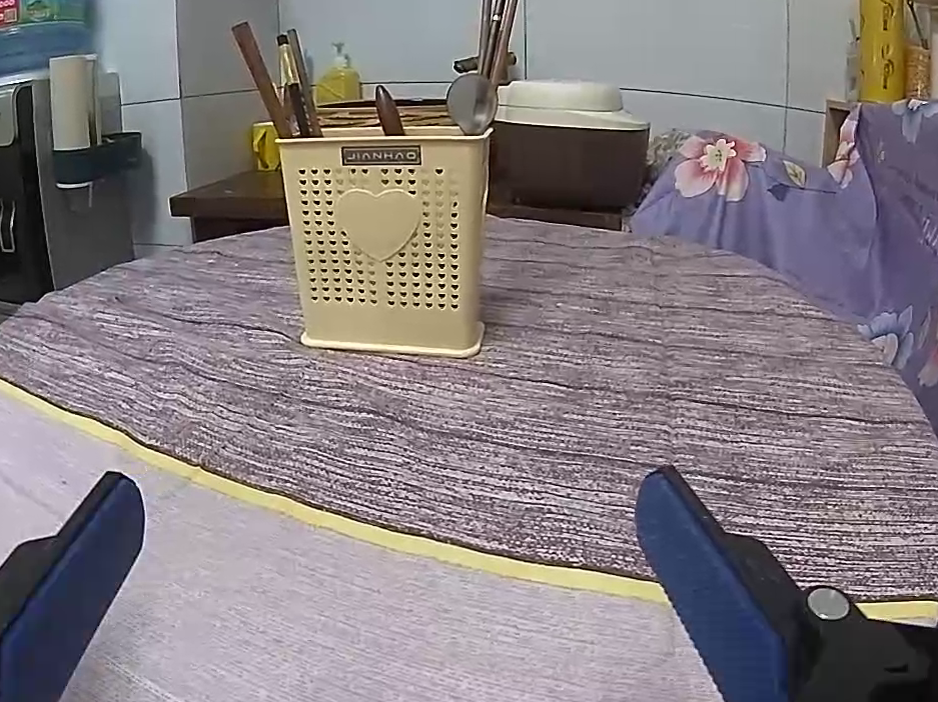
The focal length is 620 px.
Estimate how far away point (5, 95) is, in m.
0.869
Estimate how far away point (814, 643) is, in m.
0.057
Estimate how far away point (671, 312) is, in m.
0.485
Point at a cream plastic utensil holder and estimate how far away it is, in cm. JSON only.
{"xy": [384, 215], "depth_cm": 40.6}
